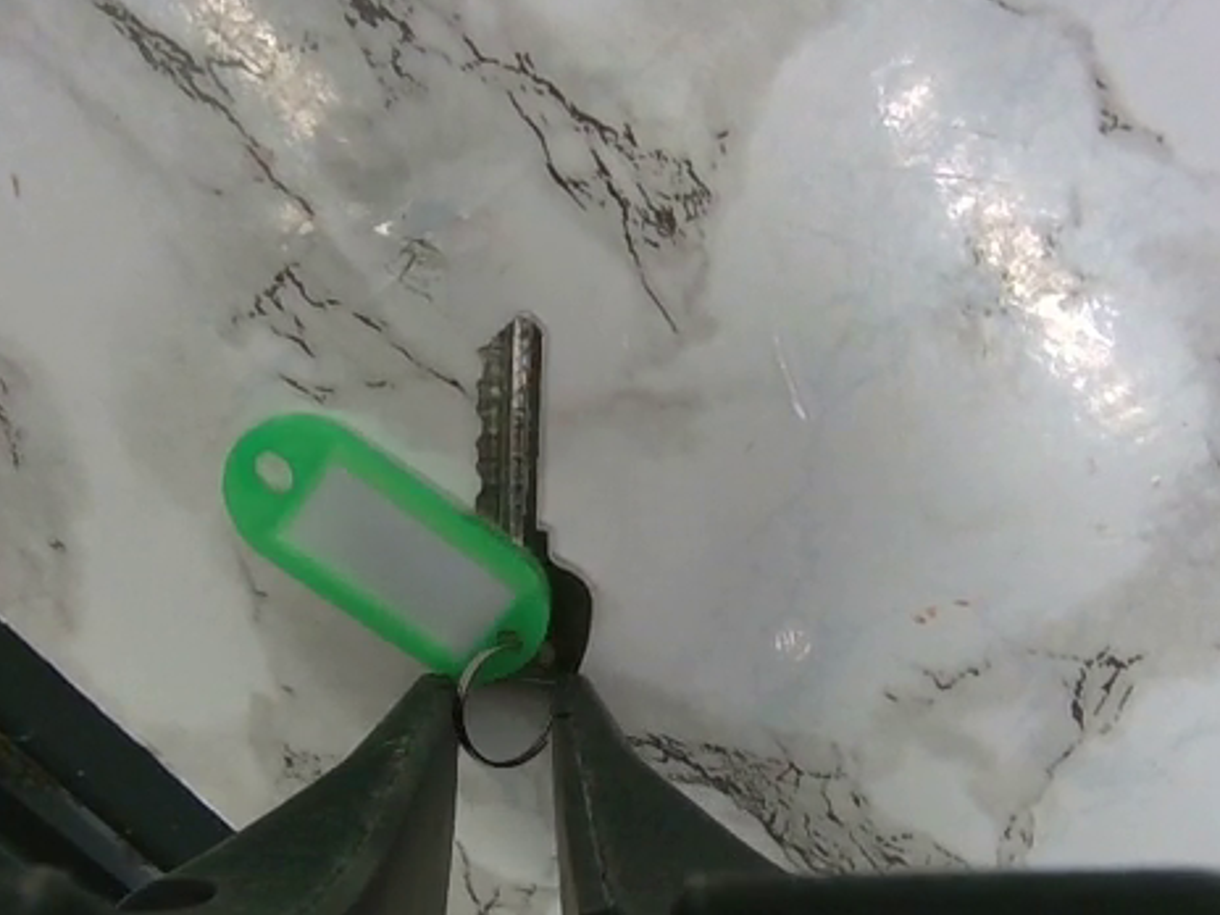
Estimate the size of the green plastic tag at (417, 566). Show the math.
Real span ≈ 5.0 cm
Edges: (234, 445), (538, 647)
Span in pixels = √((538 - 234)² + (647 - 445)²) = 365 px
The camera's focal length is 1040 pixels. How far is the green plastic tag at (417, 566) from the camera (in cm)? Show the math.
Distance from the camera = focal length · real span / span in pixels = 1040 · 5.0 / 365 = 14.2 cm
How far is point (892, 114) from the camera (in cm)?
11.3
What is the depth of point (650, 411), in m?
0.130
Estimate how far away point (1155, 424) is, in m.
0.126
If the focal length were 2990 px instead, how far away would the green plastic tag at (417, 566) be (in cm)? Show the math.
Distance from the camera = focal length · real span / span in pixels = 2990 · 5.0 / 365 = 41.0 cm
